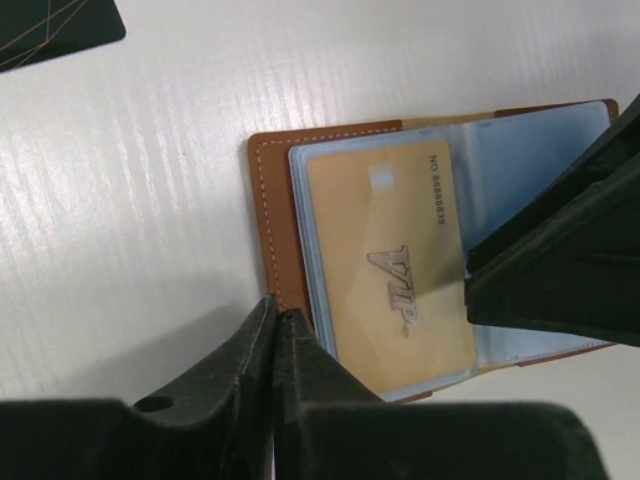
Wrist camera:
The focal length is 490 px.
From the viewpoint of this photo, the gold VIP card near (383, 200) is 16.9 centimeters away.
